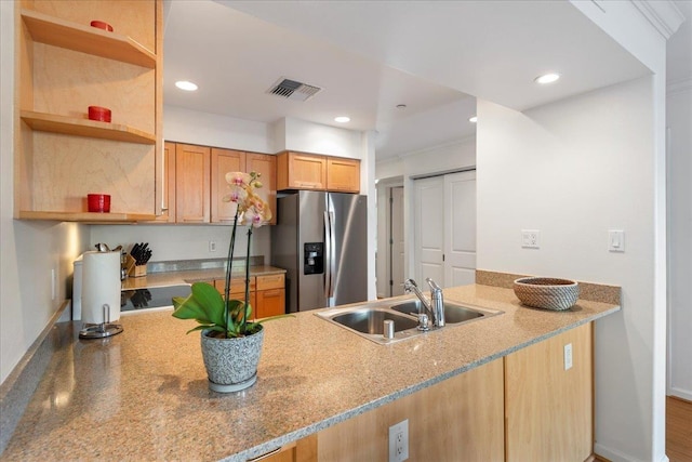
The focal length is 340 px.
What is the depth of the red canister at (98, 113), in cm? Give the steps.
Edge pixels: (87, 112), (111, 115)
Real span ≈ 7.5 cm
Span in pixels = √((111 − 87)² + (115 − 112)²) = 24 px
Depth = focal length × real span ÷ span in pixels = 340 × 7.5 ÷ 24 = 106.2 cm
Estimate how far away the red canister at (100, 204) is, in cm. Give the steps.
Edge pixels: (86, 203), (111, 203)
Real span ≈ 7.5 cm
Span in pixels = 111 − 86 = 25 px
Depth = focal length × real span ÷ span in pixels = 340 × 7.5 ÷ 25 = 102.0 cm
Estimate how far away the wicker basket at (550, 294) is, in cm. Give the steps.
Edge pixels: (513, 289), (579, 296)
Real span ≈ 33.8 cm
Span in pixels = √((579 − 513)² + (296 − 289)²) = 66 px
Depth = focal length × real span ÷ span in pixels = 340 × 33.8 ÷ 66 = 174.1 cm
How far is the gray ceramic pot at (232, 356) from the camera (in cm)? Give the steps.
Edge pixels: (231, 337), (231, 393)
Real span ≈ 14.0 cm
Span in pixels = 393 − 337 = 56 px
Depth = focal length × real span ÷ span in pixels = 340 × 14.0 ÷ 56 = 85.0 cm
